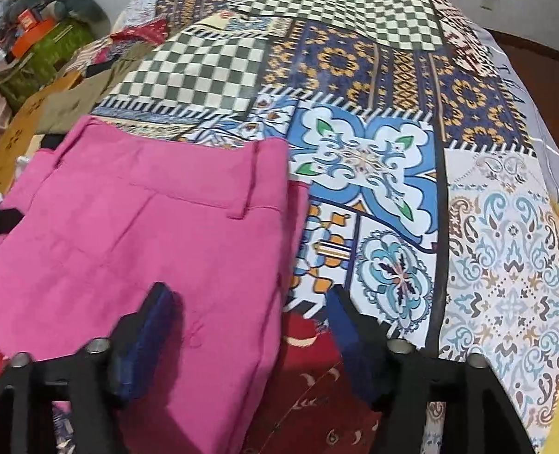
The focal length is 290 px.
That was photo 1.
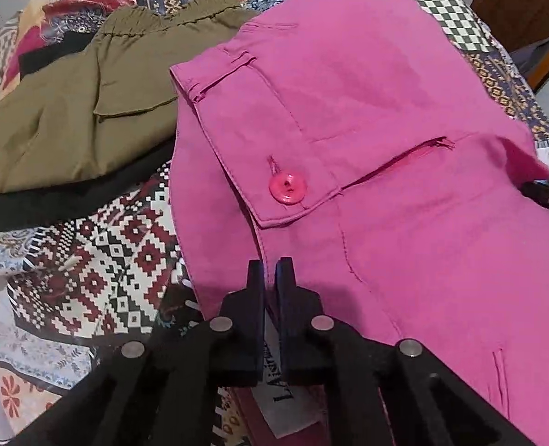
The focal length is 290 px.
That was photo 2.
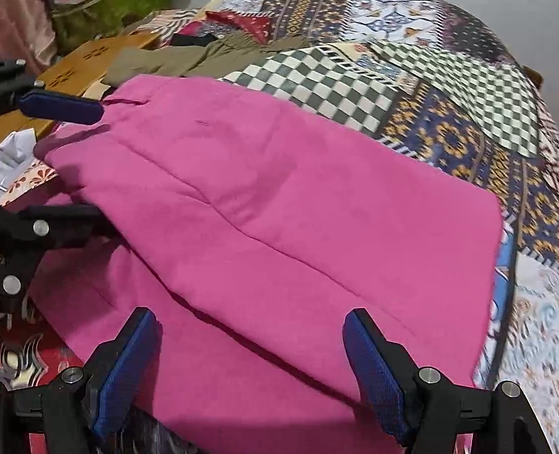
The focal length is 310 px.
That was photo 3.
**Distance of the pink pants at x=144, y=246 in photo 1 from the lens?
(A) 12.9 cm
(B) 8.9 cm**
A

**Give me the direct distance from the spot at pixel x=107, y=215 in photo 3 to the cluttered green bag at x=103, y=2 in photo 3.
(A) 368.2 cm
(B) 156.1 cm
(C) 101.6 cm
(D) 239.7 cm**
B

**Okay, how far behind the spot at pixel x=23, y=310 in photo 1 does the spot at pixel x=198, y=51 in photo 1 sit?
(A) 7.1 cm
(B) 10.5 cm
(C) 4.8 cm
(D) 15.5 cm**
D

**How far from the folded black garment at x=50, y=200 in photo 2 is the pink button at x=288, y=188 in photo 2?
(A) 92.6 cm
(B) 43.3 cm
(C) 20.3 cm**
C

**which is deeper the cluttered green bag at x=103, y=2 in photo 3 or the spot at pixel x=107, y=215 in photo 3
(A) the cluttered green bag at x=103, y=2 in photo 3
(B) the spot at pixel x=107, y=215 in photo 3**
A

